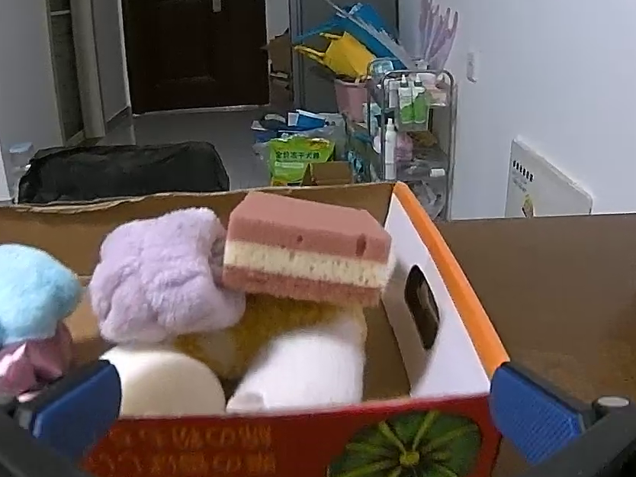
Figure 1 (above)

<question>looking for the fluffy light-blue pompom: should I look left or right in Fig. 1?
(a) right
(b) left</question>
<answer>(b)</answer>
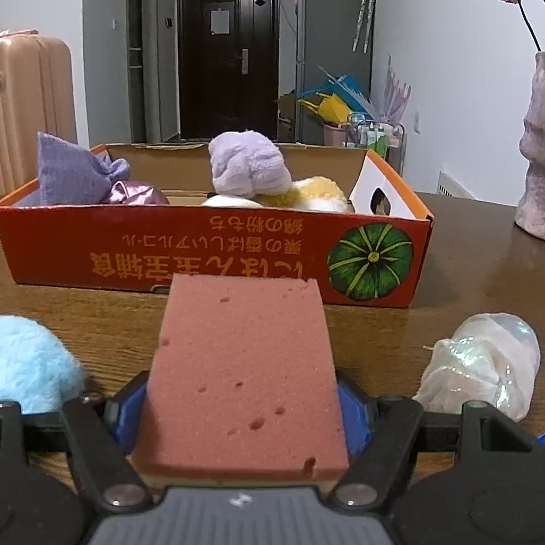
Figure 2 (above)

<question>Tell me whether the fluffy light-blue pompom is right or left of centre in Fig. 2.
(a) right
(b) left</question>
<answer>(b)</answer>
